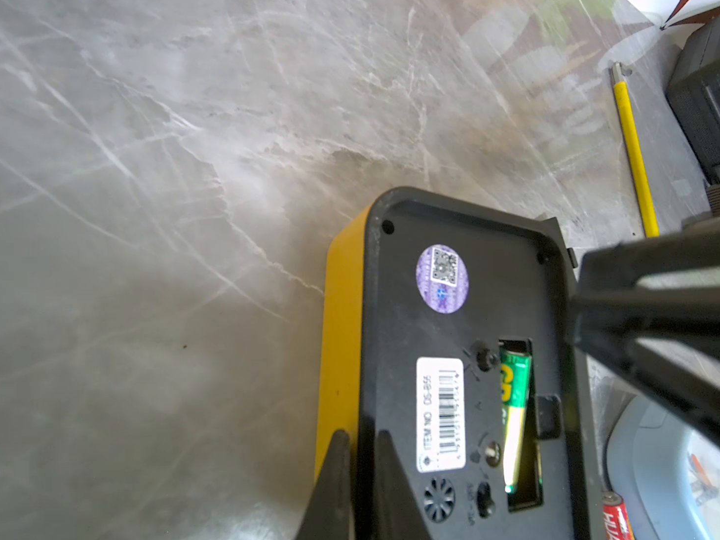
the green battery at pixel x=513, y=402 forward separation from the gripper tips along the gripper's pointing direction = 0.027m.
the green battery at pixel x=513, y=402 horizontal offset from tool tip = Right 0.058m.
